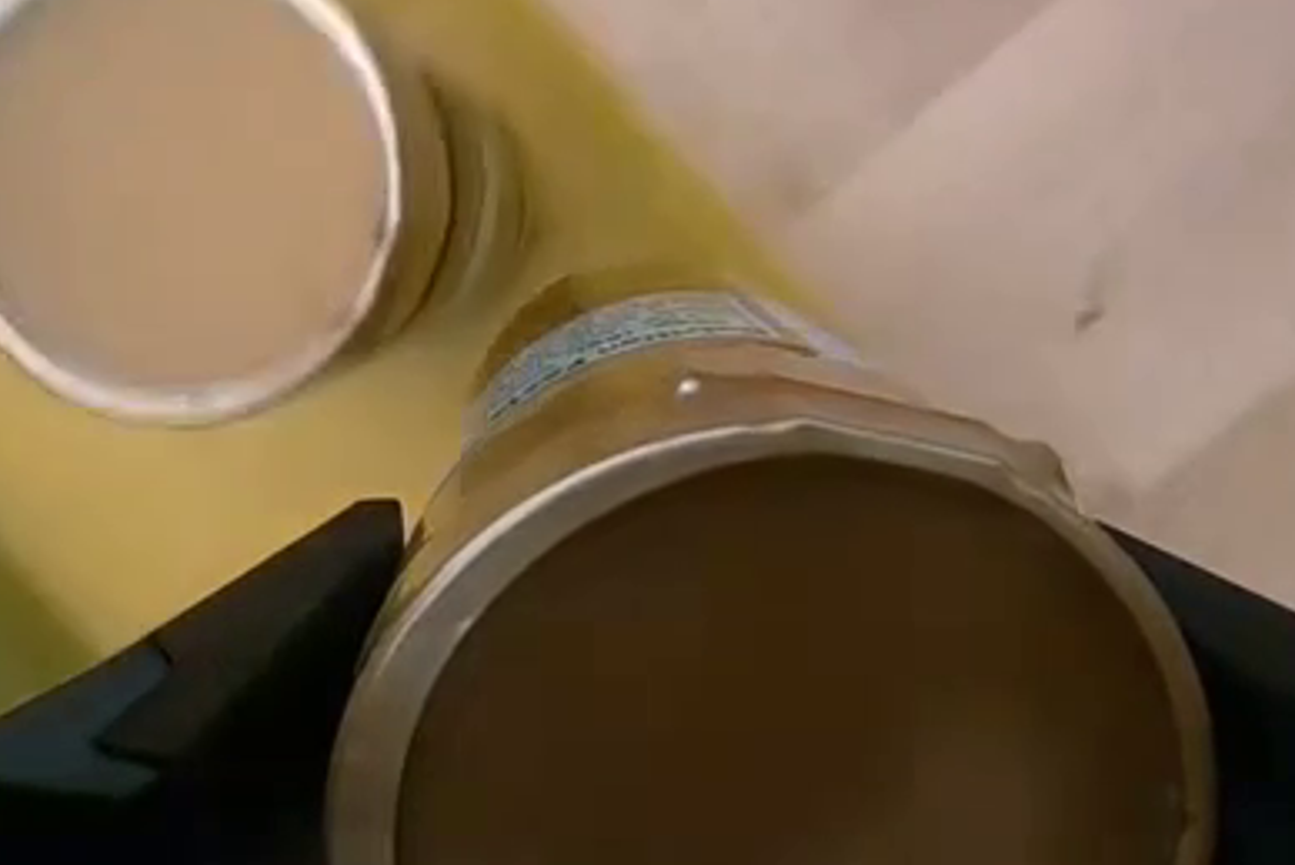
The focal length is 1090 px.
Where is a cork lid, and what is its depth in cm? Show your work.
Position in the image: (812, 739)
Edge pixels: (421, 713), (1198, 707)
Span in pixels = sqrt((1198 - 421)^2 + (713 - 707)^2) = 777 px
Physical span ≈ 5.2 cm
Depth = focal length * physical span / span in pixels = 1090 * 5.2 / 777 = 7.3 cm
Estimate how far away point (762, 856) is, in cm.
7.1
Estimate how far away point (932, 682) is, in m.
0.070
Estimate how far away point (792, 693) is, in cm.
6.9
